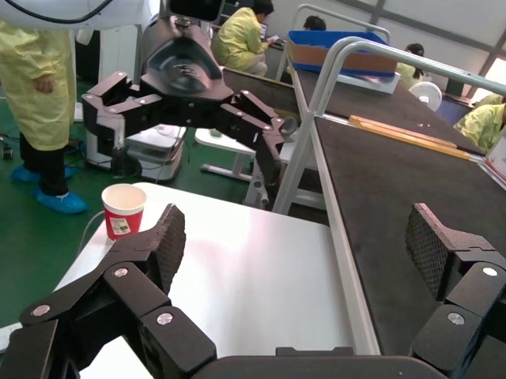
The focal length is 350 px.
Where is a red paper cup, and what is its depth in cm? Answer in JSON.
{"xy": [123, 197], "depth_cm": 64.7}
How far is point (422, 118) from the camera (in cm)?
119.5
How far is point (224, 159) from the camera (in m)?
2.542
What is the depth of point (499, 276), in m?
0.095
